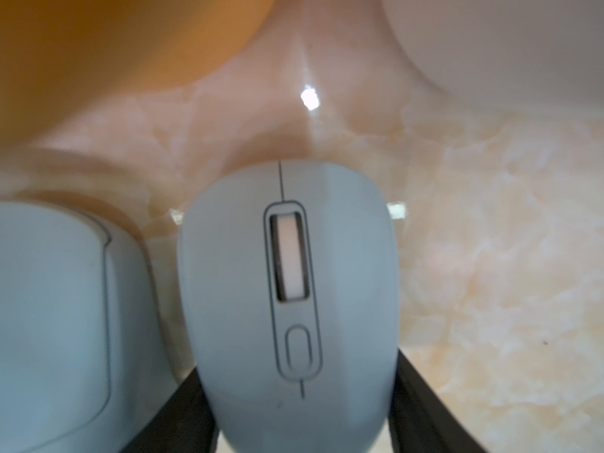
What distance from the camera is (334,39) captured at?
0.224 ft

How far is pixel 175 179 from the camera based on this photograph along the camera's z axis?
0.255 ft

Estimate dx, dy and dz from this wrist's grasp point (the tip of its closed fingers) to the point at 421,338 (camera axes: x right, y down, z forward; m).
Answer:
(0.047, -0.005, 0.009)

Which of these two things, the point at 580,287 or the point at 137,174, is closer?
the point at 137,174

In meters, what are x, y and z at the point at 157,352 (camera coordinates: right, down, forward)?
(-0.048, 0.039, 0.087)

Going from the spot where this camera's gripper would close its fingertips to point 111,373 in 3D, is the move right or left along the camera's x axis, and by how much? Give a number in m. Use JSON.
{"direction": "left", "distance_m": 0.050}

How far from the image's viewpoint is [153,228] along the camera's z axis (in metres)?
0.08

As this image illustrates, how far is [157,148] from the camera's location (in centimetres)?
7.4

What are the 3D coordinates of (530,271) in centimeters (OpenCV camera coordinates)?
(9.1, 1.6, 9.9)

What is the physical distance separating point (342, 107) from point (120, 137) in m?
0.06

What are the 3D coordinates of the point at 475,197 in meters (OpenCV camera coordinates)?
(0.061, -0.010, 0.087)

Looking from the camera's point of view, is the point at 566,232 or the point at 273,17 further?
the point at 566,232

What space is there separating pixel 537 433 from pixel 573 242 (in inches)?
3.98

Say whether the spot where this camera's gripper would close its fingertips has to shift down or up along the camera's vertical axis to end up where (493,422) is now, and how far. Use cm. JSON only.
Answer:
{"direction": "down", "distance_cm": 4.2}

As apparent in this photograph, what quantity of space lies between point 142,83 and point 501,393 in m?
0.18

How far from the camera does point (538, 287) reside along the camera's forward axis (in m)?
0.10

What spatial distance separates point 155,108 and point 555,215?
139 millimetres

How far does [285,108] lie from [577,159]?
10.2 cm

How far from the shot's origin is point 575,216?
0.09 meters

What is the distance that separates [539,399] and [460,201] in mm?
112

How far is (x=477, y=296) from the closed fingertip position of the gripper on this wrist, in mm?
71

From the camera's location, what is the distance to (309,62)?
0.229 ft

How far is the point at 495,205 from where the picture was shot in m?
0.09

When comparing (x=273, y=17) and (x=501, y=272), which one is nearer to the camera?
(x=273, y=17)

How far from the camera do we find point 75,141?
72 millimetres
